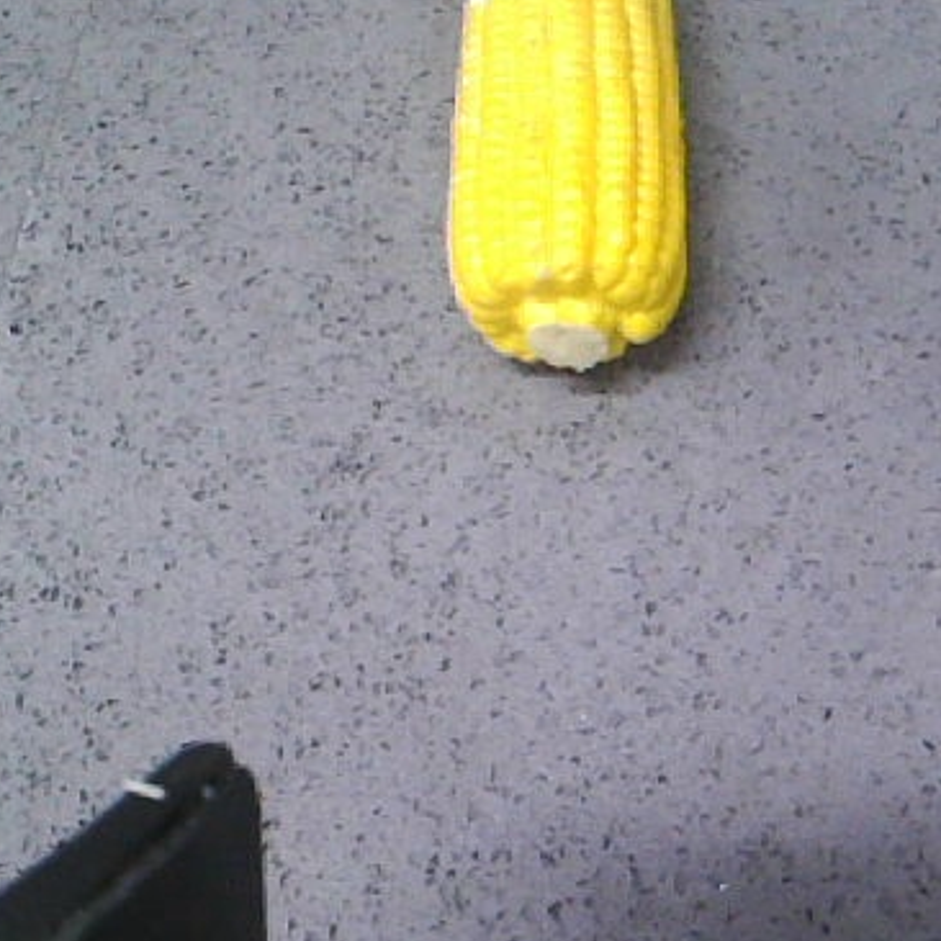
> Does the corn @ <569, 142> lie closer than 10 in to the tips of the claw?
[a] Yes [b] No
[a]
